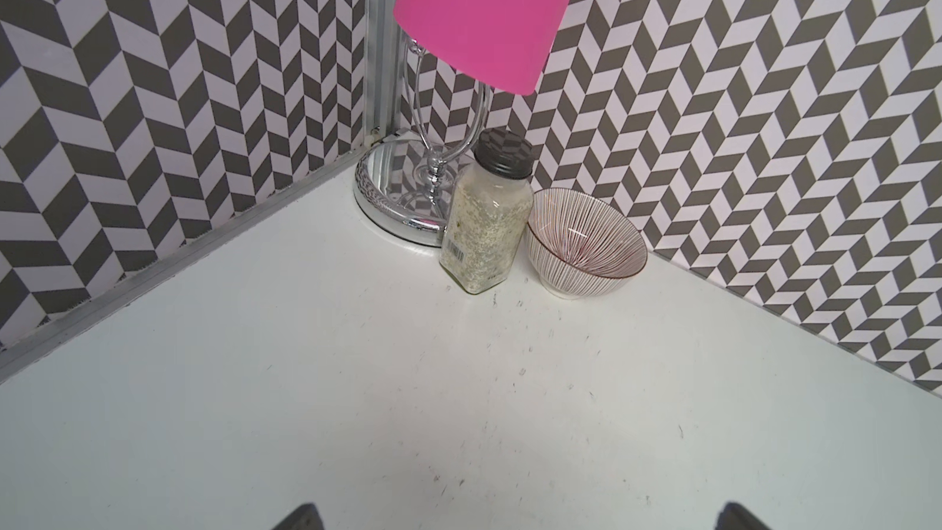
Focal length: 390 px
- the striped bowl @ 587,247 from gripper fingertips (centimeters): 33
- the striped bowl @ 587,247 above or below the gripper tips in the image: above
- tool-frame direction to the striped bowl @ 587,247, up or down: down
